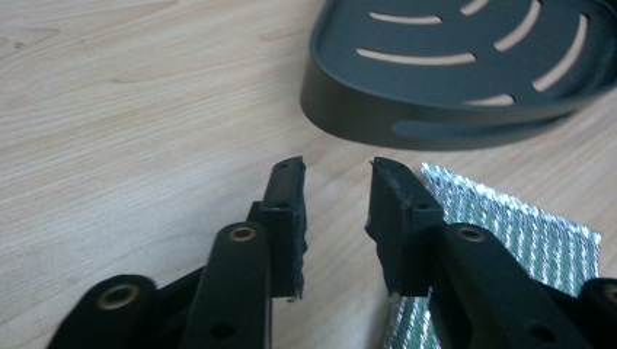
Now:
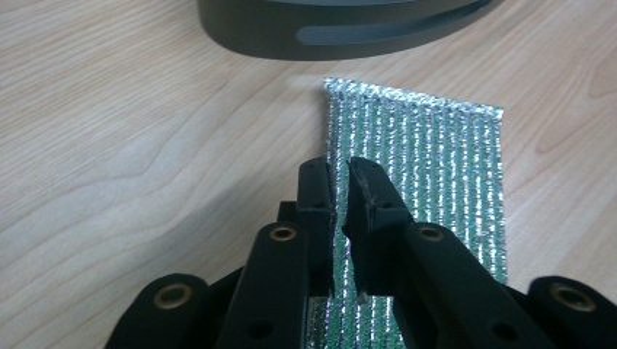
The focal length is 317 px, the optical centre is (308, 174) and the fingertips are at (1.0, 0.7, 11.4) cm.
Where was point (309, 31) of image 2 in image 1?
[402, 124]
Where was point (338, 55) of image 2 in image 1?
[422, 147]
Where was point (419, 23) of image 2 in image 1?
[499, 129]
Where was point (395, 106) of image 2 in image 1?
[488, 204]
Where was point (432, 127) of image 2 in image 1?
[525, 232]
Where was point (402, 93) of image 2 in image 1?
[494, 193]
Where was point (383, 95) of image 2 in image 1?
[477, 190]
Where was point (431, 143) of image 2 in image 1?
[523, 248]
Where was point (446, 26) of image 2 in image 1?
[521, 134]
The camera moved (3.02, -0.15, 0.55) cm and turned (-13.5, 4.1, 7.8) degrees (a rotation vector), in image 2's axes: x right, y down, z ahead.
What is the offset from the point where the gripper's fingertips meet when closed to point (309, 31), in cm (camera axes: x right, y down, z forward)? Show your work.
Same point in image 1: (402, 124)
Lens distortion: small
With the camera's turn undone = (402, 124) rotated by (13.5, -4.1, -7.8) degrees = (370, 33)
Disparity in x = 370 - 309 = 61 px
Pixels from centre = 370 - 308 = 62 px
Depth = (focal length × move right - pixels from centre × move ahead) / disparity = (317 × 3.02 - 62 × 0.55) / 61 = (957.34 - 34.1) / 61 = 923.24 / 61 = 15.1 cm
Right of the camera = (x - centre x) × depth / focal length = (309 - 308) × 15.1 / 317 = 0.0 cm
Down from the camera = (y - centre y) × depth / focal length = (31 - 174) × 15.1 / 317 = -6.8 cm
From the fingertips = (right, down, depth) - fingertips = (0.0, -6.8, 15.1) - (1.0, 0.7, 11.4) = (-1.0, -7.5, 3.7) cm
If I closed now, would that point be between the fingertips? no
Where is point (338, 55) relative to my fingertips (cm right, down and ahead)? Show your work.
Same point in image 1: (422, 147)
Lens distortion: small
With the camera's turn undone = (422, 147) rotated by (13.5, -4.1, -7.8) degrees = (392, 56)
Disparity in x = 392 - 338 = 54 px
Pixels from centre = 392 - 308 = 84 px
Depth = (focal length × move right - pixels from centre × move ahead) / disparity = (317 × 3.02 - 84 × 0.55) / 54 = (957.34 - 46.2) / 54 = 911.14 / 54 = 16.9 cm
Right of the camera = (x - centre x) × depth / focal length = (338 - 308) × 16.9 / 317 = 1.6 cm
Down from the camera = (y - centre y) × depth / focal length = (55 - 174) × 16.9 / 317 = -6.3 cm
From the fingertips = (right, down, depth) - fingertips = (1.6, -6.3, 16.9) - (1.0, 0.7, 11.4) = (0.6, -7.0, 5.5) cm
If I closed now, would that point be between the fingertips? no
